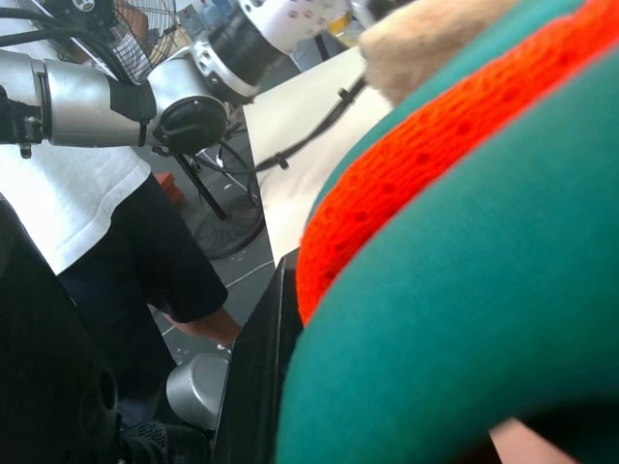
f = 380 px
What's nearer the camera in this picture, pixel (271, 197) or pixel (471, 88)?
Answer: pixel (471, 88)
From the viewpoint of this shot, is pixel (602, 50) under 21 mm away?
Answer: no
From the camera's point of view, which is nearer: pixel (37, 110) or pixel (286, 216)?
Answer: pixel (37, 110)
Pixel (471, 88) and pixel (602, 50): distance?
Answer: 15 mm
What's the camera depth reading for pixel (132, 439)?
Answer: 308 mm
How far is it from pixel (37, 110) over to pixel (271, 197)?
Answer: 220 mm
What is the true 3D distance from pixel (286, 216) to pixel (249, 25)?
Answer: 170 mm
Checking: how far is pixel (249, 25) from my camera right now?
Answer: 295 mm
